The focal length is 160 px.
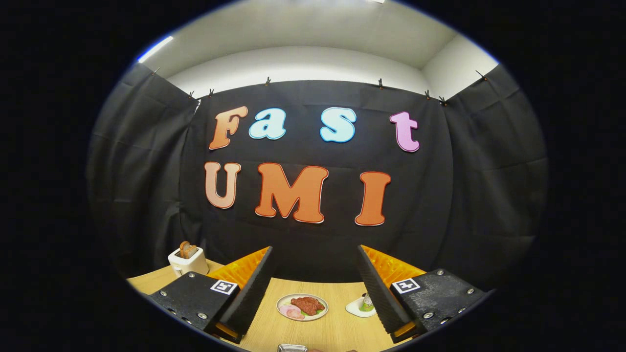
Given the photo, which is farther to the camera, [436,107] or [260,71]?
[260,71]

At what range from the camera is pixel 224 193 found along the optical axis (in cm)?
82.0

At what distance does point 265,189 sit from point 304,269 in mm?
544

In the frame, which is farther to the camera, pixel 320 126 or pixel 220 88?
pixel 220 88

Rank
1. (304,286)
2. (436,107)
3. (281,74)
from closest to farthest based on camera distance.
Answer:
(304,286) < (436,107) < (281,74)

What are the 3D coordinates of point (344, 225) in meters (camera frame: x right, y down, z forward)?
(0.137, 0.241, 0.752)

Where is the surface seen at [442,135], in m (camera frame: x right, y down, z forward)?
(0.771, -0.330, 0.709)

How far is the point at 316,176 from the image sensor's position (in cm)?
76.6

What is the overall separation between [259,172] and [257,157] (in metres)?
0.09

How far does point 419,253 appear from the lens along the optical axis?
70.9cm

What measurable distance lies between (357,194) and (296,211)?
31.3 cm

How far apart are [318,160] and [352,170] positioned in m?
0.18

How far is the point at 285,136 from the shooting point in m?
0.79

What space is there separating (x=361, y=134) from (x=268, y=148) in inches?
19.28

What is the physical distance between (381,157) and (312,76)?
774 mm

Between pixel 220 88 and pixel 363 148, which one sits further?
pixel 220 88

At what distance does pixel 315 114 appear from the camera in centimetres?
78.4

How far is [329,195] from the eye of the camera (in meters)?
0.76

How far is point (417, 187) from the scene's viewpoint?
0.73 m

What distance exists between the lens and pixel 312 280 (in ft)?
2.46

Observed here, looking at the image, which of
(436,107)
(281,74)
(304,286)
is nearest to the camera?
(304,286)

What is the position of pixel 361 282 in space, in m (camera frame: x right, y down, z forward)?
(0.240, 0.616, 0.667)

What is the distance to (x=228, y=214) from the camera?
0.81 m
